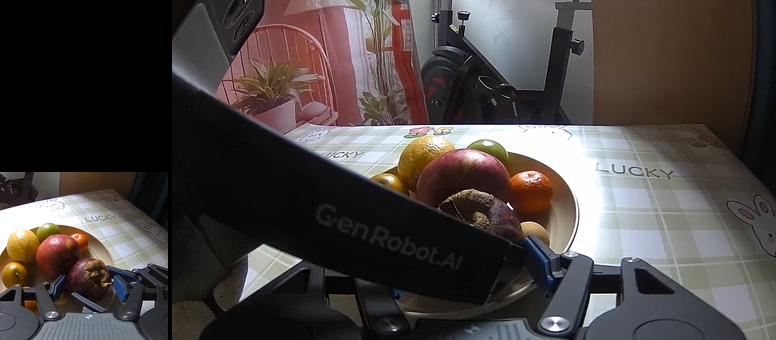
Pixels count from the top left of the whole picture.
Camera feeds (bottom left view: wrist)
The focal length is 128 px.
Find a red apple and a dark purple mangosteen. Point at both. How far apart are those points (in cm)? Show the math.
Red apple: at (58, 254), depth ≈ 15.7 cm
Dark purple mangosteen: at (80, 278), depth ≈ 13.5 cm
Gap in the image plane ≈ 3.8 cm
Depth gap = 15.7 - 13.5 = 2.2 cm
Distance = √(gap in the image plane² + depth gap²) = √(3.8² + 2.2²) = 4.4 cm
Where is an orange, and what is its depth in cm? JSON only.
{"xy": [14, 274], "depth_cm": 14.4}
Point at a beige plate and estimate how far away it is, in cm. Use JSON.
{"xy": [100, 249], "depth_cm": 22.8}
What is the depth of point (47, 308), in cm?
6.7
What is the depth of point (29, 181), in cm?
74.1
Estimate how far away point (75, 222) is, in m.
0.30
